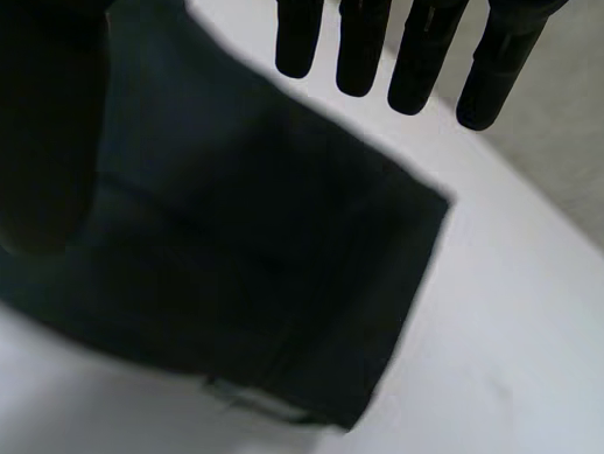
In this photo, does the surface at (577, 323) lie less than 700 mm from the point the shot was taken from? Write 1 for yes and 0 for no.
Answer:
1
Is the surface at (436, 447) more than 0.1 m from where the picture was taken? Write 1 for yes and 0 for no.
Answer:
1
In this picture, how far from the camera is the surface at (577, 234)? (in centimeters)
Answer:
approx. 59.8 cm
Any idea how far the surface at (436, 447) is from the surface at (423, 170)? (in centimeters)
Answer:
approx. 28.0 cm
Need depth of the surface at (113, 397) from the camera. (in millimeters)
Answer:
approx. 181 mm
